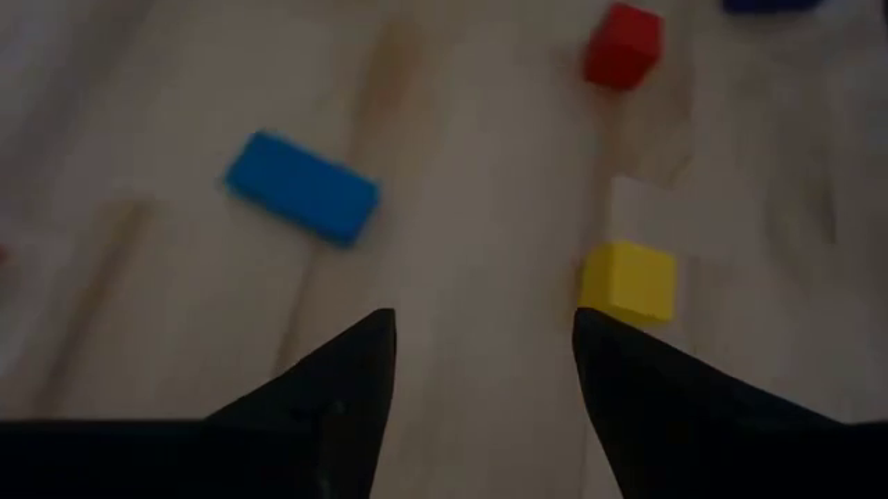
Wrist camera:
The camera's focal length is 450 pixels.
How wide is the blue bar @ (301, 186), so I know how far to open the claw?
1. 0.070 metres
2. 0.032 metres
2
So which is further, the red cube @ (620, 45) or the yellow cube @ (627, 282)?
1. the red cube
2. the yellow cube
1
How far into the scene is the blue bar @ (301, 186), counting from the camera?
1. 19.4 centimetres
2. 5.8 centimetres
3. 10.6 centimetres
1
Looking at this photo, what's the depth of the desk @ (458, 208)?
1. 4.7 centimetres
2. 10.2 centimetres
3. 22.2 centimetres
3
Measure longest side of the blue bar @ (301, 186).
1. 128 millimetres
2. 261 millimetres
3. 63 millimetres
3
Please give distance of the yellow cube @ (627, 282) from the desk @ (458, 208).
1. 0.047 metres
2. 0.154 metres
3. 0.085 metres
3
